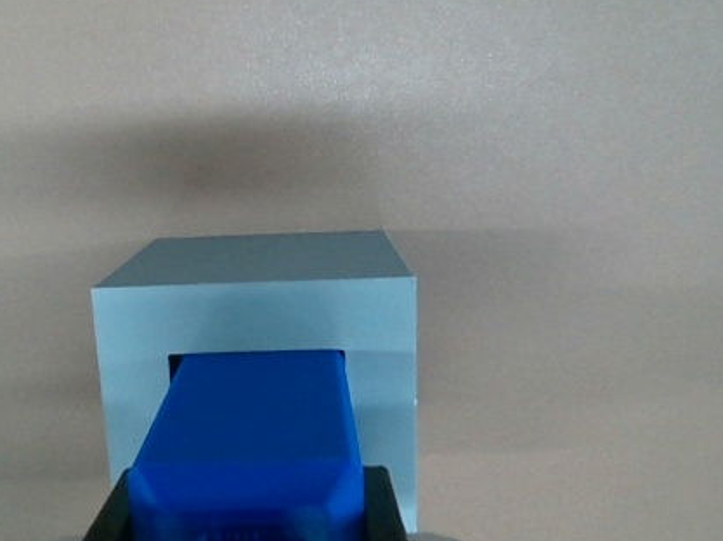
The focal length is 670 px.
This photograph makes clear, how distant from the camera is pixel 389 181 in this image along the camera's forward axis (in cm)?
26.3

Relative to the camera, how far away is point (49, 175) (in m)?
0.251

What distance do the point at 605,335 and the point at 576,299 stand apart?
0.067 ft

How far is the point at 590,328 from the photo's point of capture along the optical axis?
28.2 cm

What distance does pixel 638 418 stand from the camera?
11.51 inches

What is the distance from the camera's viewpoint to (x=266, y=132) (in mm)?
255

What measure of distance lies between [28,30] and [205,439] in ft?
0.605

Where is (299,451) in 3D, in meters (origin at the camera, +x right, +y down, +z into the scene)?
(-0.013, 0.037, 0.137)

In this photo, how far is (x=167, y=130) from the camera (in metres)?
0.251

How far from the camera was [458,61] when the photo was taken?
25.5cm

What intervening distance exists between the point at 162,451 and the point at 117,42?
0.562ft

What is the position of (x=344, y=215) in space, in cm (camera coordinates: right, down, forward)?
(-0.7, -2.2, 26.4)

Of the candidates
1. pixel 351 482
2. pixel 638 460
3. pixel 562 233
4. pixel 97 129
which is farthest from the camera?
pixel 638 460

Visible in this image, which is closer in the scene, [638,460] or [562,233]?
[562,233]

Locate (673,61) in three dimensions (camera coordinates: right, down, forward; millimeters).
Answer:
(118, -80, 262)

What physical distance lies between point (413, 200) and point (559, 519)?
0.506 feet

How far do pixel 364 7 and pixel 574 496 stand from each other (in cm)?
22.1

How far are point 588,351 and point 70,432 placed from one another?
219mm

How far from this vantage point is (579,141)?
265mm

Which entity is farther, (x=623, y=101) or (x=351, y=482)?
(x=623, y=101)

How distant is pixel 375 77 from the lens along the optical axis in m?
0.254

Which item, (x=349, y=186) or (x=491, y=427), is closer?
(x=349, y=186)

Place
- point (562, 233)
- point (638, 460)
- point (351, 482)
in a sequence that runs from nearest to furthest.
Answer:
point (351, 482), point (562, 233), point (638, 460)
